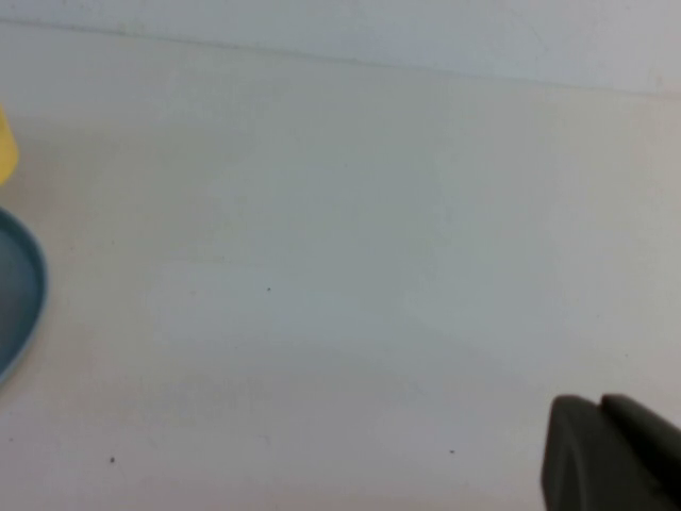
Question: Find the depth of the spot at (391, 212). Reply in plain English.
Answer: 40.9 cm, roughly.

Question: How far would I have to move to get from the spot at (391, 212) to the spot at (169, 209) in a straight line? Reply in plain English.
Answer: About 13.6 cm, straight-line.

Question: Tell me the distance between the camera and the spot at (104, 219). Reply in plain English.
Answer: Somewhere near 36.5 cm.

